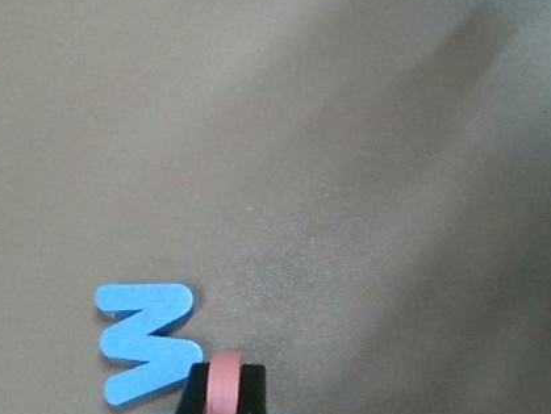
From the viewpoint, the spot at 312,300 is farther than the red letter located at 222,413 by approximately 0.046 metres.
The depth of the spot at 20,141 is 0.194 metres.
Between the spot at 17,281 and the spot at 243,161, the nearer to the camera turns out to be the spot at 17,281.
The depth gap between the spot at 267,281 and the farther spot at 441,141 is 0.035 metres.
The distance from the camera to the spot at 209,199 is 0.191 metres.
